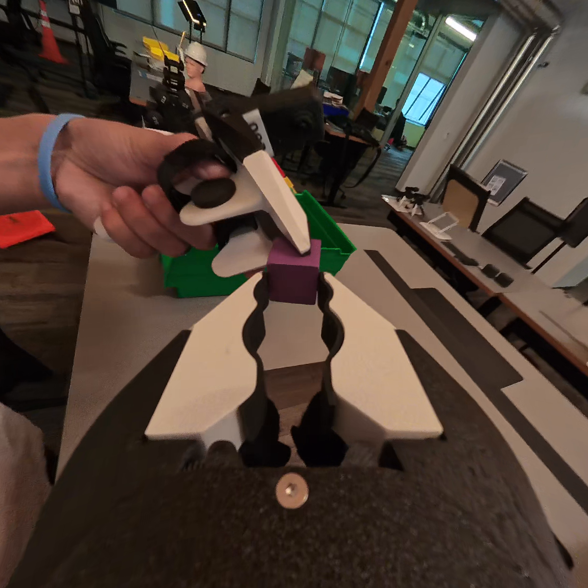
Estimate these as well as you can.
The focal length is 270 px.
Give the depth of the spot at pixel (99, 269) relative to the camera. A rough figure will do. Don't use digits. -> Three hundred ninety-five millimetres
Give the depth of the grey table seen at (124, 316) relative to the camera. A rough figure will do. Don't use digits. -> Three hundred fifty-two millimetres
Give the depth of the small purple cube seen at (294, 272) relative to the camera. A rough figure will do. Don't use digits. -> One hundred thirty-two millimetres
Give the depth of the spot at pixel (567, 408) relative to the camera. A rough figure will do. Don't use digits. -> Four hundred eighty millimetres
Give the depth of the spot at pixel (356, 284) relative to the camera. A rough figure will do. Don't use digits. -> Five hundred seventy millimetres
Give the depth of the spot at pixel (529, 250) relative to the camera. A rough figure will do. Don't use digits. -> Two thousand two hundred seventy-nine millimetres
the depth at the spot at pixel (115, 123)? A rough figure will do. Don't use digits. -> One hundred ninety-one millimetres
